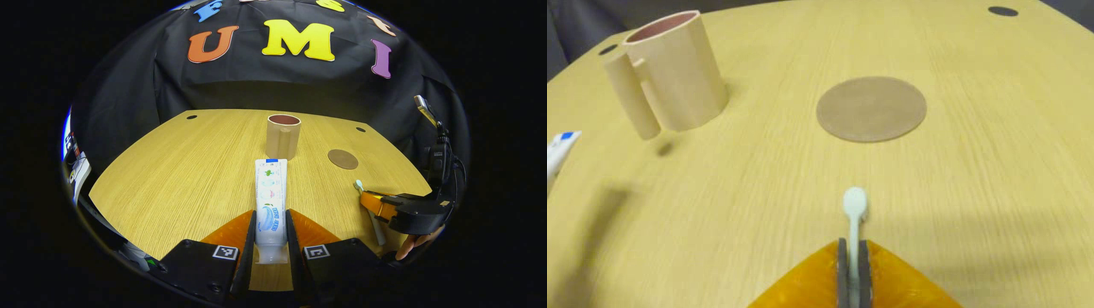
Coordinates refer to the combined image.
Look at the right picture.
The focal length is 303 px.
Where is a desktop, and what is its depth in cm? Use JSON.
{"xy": [1053, 163], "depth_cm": 18.7}
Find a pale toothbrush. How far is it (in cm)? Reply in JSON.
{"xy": [852, 211], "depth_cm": 16.4}
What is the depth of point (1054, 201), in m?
0.160
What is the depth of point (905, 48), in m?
0.361
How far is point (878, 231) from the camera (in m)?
0.158
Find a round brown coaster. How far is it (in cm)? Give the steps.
Position in the image: (870, 109)
Edge pixels: (816, 110), (926, 110)
Size in pixels = 926 − 816 = 110 px
Real size ≈ 9.3 cm
Distance = focal length × real size ÷ size in pixels = 303 × 9.3 ÷ 110 = 25.6 cm
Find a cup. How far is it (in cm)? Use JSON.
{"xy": [674, 71], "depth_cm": 20.9}
